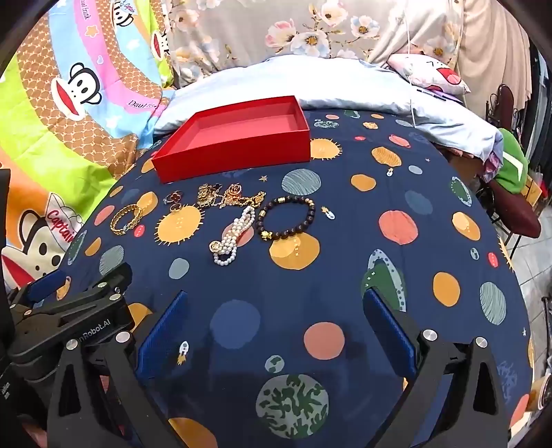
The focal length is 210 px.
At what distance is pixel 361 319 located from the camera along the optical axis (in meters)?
0.148

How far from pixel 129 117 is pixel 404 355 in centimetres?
74.5

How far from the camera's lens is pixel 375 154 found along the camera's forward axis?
0.978ft

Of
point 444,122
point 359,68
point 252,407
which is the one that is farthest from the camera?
point 359,68

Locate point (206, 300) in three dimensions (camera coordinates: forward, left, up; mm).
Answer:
(175, 63, -60)

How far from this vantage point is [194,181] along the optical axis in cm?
29.8

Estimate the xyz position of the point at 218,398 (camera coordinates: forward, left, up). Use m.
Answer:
(0.118, 0.044, -0.123)

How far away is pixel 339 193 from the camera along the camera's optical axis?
9.64 inches

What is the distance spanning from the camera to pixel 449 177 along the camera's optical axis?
253 millimetres

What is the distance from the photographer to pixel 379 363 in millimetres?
123

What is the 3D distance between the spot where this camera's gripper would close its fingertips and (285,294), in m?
0.046

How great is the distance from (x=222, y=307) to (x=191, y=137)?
0.396 meters

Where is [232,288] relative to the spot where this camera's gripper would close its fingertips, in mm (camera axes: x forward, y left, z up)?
(52, 41, -14)

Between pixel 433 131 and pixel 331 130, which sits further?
pixel 433 131

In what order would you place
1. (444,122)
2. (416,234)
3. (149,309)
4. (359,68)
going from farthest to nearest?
1. (359,68)
2. (444,122)
3. (416,234)
4. (149,309)

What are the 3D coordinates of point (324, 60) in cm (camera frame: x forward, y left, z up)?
(87.2, -25.7, 94.0)

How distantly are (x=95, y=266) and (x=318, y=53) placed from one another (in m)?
1.350

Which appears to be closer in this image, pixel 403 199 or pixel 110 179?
pixel 403 199

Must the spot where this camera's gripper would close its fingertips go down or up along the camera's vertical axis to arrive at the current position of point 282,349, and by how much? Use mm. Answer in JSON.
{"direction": "down", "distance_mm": 51}

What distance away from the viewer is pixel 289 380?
0.125 m

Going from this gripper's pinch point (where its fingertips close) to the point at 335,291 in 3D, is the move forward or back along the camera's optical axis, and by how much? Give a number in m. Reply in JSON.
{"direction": "forward", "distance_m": 0.038}

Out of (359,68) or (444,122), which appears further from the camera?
(359,68)

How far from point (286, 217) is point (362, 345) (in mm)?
148

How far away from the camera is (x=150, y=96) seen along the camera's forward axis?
552 mm

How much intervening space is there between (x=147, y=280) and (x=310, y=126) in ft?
1.262

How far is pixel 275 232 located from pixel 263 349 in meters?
0.111

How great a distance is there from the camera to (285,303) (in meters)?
0.167
